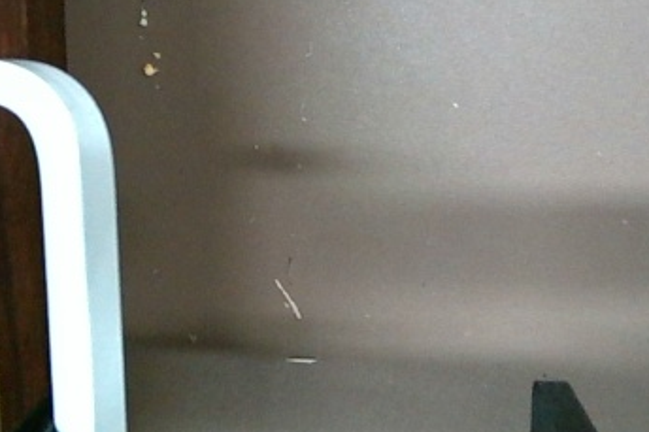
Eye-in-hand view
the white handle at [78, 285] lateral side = left
